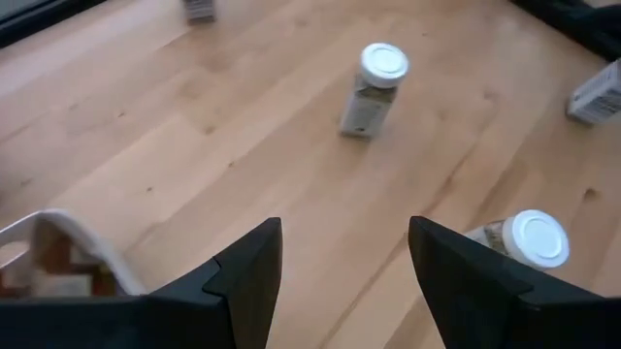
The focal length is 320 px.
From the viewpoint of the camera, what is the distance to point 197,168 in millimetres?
338

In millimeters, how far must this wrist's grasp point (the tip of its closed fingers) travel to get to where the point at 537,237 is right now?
208

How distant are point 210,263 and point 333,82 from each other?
1.229 ft

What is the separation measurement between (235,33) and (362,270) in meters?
0.345

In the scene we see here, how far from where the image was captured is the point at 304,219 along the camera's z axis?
13.02 inches

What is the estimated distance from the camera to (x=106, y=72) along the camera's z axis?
371mm

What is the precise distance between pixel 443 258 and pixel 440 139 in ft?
1.147

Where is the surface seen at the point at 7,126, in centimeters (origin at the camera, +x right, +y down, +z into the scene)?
(-32.2, -5.4, 32.8)

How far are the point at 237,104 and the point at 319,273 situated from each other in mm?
219

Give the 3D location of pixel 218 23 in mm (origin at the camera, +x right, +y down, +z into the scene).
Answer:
(-129, -211, 427)

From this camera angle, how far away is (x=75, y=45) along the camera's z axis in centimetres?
38.1

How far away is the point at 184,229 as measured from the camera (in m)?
0.310

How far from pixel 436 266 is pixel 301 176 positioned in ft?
0.888

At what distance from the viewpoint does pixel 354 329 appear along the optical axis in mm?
294

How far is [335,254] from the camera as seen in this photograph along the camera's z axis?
320mm

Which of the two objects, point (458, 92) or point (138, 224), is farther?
point (458, 92)

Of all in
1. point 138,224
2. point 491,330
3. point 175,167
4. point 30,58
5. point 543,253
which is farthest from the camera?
point 30,58

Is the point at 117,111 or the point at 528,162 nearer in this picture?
the point at 117,111

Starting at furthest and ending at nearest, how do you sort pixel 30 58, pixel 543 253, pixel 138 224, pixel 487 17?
pixel 487 17 → pixel 30 58 → pixel 138 224 → pixel 543 253

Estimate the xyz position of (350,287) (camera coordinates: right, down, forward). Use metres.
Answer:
(0.037, 0.108, 0.309)

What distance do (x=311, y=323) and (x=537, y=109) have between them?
16.66 inches

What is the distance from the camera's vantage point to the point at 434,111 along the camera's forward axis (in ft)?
1.363

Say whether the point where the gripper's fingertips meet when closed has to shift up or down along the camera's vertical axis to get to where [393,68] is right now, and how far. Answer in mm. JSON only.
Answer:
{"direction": "up", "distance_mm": 121}

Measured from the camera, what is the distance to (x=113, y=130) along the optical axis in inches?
13.48

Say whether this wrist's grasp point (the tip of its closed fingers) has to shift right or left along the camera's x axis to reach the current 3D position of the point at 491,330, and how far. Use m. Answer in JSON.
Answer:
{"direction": "right", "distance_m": 0.027}

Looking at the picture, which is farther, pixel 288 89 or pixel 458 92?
pixel 458 92

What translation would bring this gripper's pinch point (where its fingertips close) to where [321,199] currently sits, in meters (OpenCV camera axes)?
(-0.001, 0.004, 0.234)
